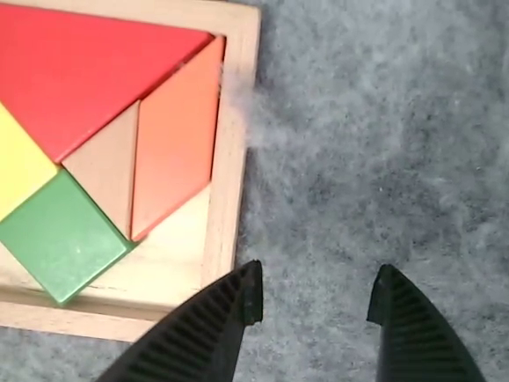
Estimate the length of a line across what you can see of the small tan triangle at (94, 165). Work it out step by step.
Real size ≈ 2.6 cm
Edge pixels: (62, 163), (133, 169)
Apparent size = sqrt((133 - 62)^2 + (169 - 163)^2) = 71 px
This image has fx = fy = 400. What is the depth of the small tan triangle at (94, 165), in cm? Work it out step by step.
Depth = focal length * real size / apparent size = 400 * 2.6 / 71 = 14.6 cm
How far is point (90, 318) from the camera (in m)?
0.157
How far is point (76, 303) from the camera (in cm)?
16.0
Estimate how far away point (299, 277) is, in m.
0.158
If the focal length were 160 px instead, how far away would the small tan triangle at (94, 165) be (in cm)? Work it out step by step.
Depth = focal length * real size / apparent size = 160 * 2.6 / 71 = 5.9 cm
